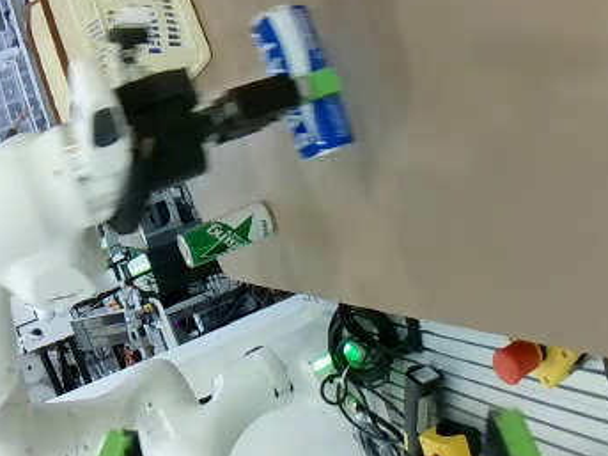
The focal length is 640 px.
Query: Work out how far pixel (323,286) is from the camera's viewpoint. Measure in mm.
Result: 797 mm
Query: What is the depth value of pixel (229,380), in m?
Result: 1.051 m
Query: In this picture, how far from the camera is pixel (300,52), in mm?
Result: 549 mm
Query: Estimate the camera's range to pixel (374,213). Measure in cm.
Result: 61.9 cm
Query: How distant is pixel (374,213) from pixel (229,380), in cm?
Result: 54.4 cm
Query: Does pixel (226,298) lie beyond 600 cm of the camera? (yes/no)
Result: no
